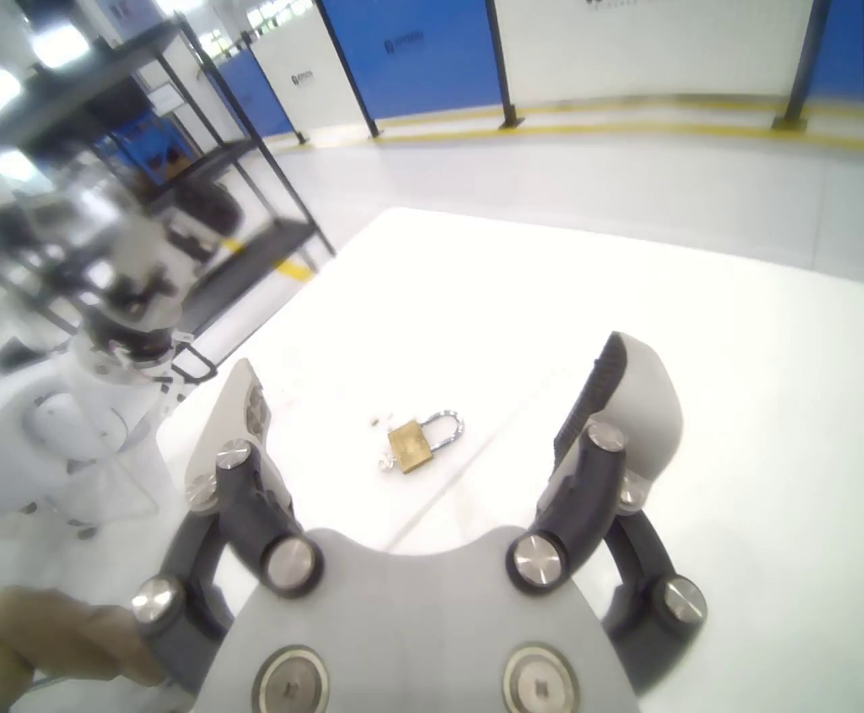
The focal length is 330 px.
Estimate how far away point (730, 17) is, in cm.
114.3
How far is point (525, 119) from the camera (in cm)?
203.6
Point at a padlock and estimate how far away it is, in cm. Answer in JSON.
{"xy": [409, 444], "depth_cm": 32.6}
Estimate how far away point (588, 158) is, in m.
1.571
